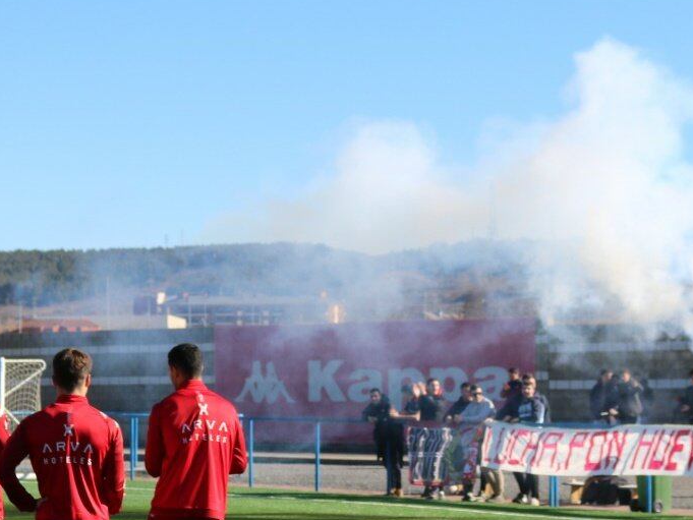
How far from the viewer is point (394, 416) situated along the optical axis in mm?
25674

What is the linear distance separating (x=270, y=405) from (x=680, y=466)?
2440 centimetres

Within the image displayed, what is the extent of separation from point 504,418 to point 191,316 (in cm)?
3931

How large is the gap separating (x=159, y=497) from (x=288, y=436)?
37609 mm

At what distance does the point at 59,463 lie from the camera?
26.4ft

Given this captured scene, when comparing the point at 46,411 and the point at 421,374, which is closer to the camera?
the point at 46,411

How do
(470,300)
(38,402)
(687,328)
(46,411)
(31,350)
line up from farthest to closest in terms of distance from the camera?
(470,300) → (31,350) → (687,328) → (38,402) → (46,411)

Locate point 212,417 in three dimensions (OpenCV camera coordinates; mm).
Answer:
(-696, 817, 8486)

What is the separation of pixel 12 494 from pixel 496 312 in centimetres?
6610

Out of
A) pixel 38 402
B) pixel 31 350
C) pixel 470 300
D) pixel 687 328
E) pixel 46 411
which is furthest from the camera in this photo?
pixel 470 300

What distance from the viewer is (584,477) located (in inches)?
965

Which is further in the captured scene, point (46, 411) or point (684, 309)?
point (684, 309)

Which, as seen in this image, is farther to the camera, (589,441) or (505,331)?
(505,331)

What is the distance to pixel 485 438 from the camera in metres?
23.7

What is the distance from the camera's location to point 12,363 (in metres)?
31.1

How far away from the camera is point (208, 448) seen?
331 inches

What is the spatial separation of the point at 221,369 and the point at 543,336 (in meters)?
9.83

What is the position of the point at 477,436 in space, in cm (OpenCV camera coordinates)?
(194, 261, 2434)

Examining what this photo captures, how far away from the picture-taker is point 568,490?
2544cm

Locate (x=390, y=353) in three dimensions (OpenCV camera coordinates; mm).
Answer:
(1157, 2478, 43509)

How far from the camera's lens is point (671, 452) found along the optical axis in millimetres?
22353

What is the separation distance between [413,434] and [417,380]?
17380 mm

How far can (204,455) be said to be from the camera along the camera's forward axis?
27.6 feet
